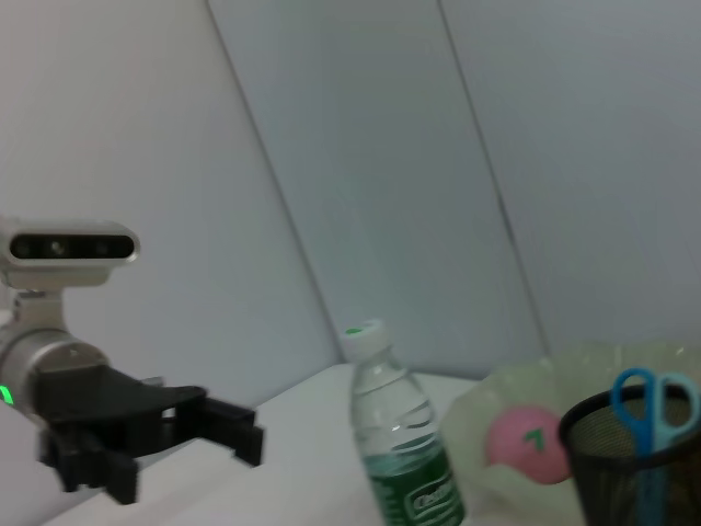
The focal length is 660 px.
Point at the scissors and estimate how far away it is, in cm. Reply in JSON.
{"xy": [655, 435], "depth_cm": 37.1}
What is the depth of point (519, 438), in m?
0.501
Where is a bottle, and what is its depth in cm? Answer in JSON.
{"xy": [392, 416], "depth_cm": 44.2}
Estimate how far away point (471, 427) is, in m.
0.560
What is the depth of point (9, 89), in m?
0.810
